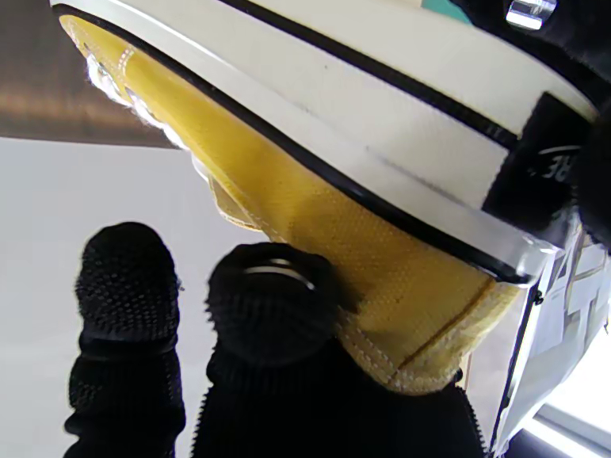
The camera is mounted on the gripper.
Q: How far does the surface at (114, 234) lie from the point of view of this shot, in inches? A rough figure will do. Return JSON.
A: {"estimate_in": 4}
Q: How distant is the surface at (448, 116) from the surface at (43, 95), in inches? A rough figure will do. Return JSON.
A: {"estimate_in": 17}
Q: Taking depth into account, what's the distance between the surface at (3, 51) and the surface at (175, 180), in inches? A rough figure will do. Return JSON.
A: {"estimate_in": 8}
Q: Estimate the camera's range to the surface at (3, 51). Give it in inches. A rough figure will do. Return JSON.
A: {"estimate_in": 15}
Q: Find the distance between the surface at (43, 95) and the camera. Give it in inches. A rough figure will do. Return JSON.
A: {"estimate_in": 16}
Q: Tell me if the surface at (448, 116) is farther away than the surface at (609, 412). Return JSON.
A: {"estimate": false}
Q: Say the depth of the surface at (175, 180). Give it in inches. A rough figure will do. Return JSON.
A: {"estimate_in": 20}
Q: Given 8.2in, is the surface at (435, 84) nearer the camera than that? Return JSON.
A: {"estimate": true}
